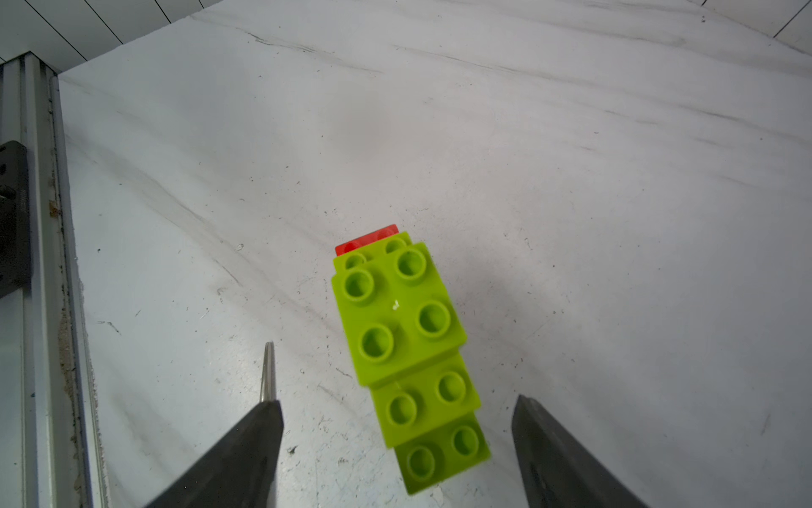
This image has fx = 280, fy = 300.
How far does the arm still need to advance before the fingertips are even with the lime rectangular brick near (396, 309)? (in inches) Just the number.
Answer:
0.4
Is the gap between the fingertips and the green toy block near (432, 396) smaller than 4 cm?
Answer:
Yes.
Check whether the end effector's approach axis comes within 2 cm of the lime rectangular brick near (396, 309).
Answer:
No.
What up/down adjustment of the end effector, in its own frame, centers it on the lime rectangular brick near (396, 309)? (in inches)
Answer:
up: 1.3
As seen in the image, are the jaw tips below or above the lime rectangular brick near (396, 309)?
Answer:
Below.
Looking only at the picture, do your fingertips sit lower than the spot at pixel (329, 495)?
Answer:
No.
